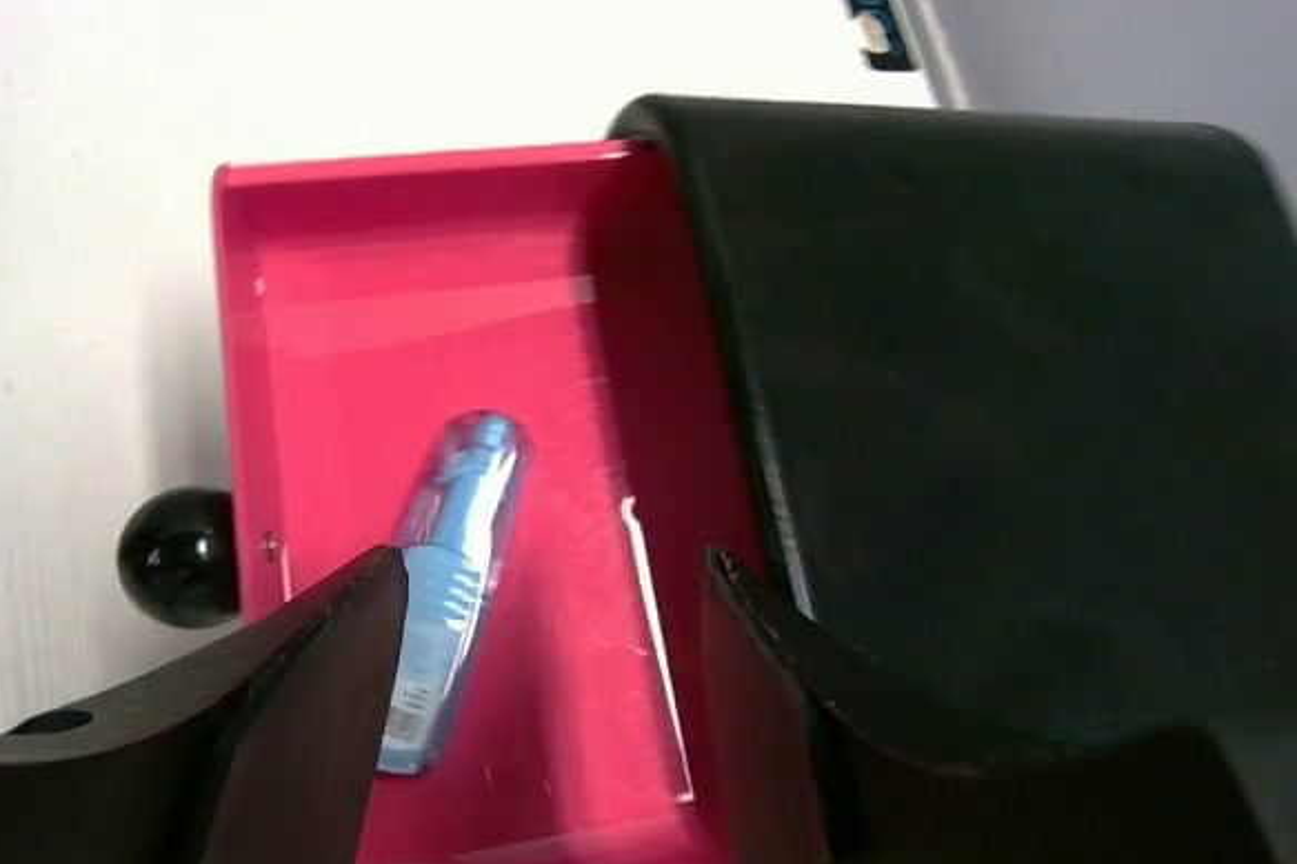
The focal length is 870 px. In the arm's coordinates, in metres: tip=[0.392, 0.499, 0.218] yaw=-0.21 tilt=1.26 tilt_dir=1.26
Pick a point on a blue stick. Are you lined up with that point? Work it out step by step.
Blue stick: pixel (447, 596)
Spot straight below the gripper: (483, 628)
Gap right in the picture ≈ -0.009 m
Gap up in the picture ≈ 0.006 m
Picture right, in the arm's axes = (cos(yaw), sin(yaw)) = (cos(-0.21), sin(-0.21)) = (0.978, -0.208)
Picture up, in the arm's axes = (-sin(yaw), cos(yaw)) = (0.208, 0.978)
Move = gap right · picture right + gap up · picture up = -0.009 · (0.978, -0.208) + 0.006 · (0.208, 0.978) = (-0.008, 0.008) m
New position = tip + move = (0.392, 0.499) + (-0.008, 0.008) = (0.384, 0.507) m
Length of the move = √((-0.008)² + 0.008²) = 0.011 m
Lined up (within 0.02 m)? 0.011 < 0.02, so yes
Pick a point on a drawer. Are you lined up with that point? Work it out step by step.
Drawer: pixel (476, 260)
Spot straight below the gripper: (483, 628)
Gap right in the picture ≈ -0.007 m
Gap up in the picture ≈ 0.097 m
Picture right, in the arm's axes = (cos(yaw), sin(yaw)) = (cos(-0.21), sin(-0.21)) = (0.978, -0.208)
Picture up, in the arm's axes = (-sin(yaw), cos(yaw)) = (0.208, 0.978)
Move = gap right · picture right + gap up · picture up = -0.007 · (0.978, -0.208) + 0.097 · (0.208, 0.978) = (0.013, 0.096) m
New position = tip + move = (0.392, 0.499) + (0.013, 0.096) = (0.405, 0.595) m
Length of the move = √(0.013² + 0.096²) = 0.097 m
Lined up (within 0.02 m)? 0.097 ≥ 0.02, so no
